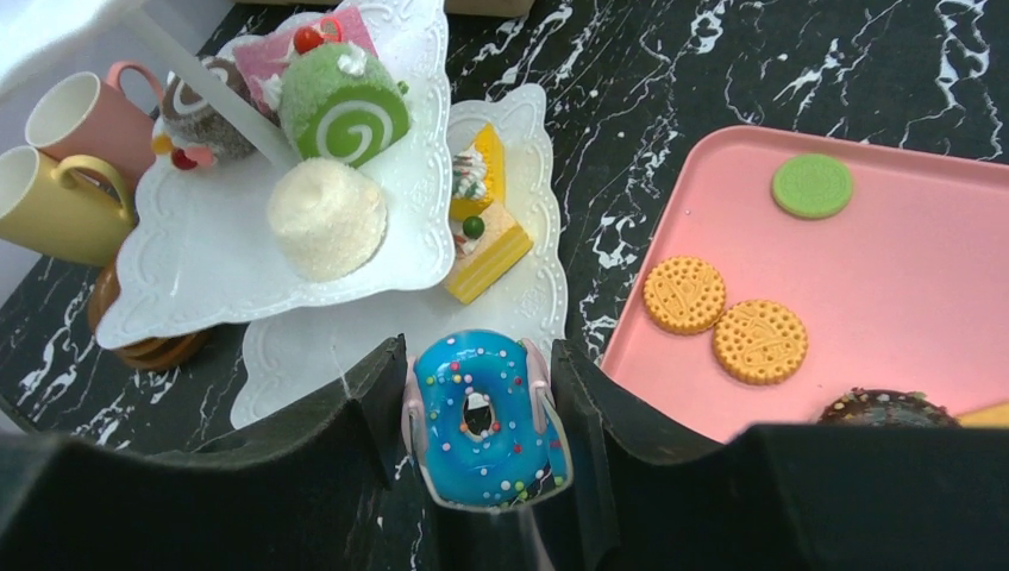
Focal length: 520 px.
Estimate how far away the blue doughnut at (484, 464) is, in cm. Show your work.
True span ≈ 4.1 cm
Edges: (426, 430), (531, 406)
Apparent span = √((531 - 426)² + (430 - 406)²) = 108 px
Distance = focal length · true span / apparent span = 520 · 4.1 / 108 = 19.7 cm
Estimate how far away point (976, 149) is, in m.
0.30
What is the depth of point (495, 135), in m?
0.39
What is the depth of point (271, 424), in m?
0.09
